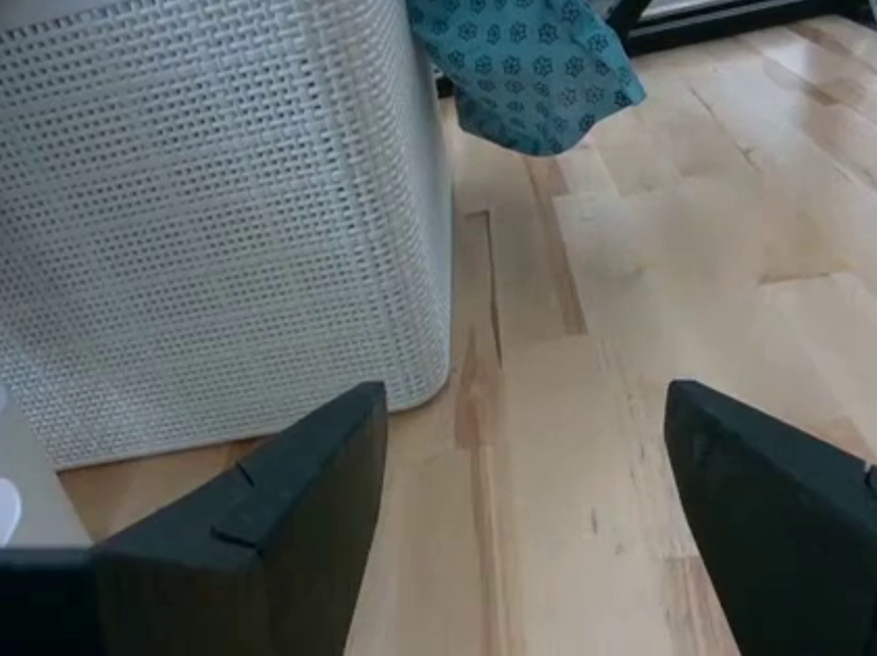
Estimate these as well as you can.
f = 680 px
1. What would it take, sideways and vertically, for the arm to point at the large white basket at (173,123) (cm)?
left by 11.7 centimeters / up by 2.8 centimeters
2. What vertical correction in the tool frame aligns the tool tip with the teal cloth at (525,48) (cm)?
up by 5.3 centimeters
3. Determine if the end effector, advanced 9.4 centimeters along its pointing direction, would still be short of the large white basket at (173,123). (yes/no)
yes
4. Is the teal cloth at (525,48) beyond where the jaws end up after a 20 centimeters advance along their pointing direction? (yes/no)
yes
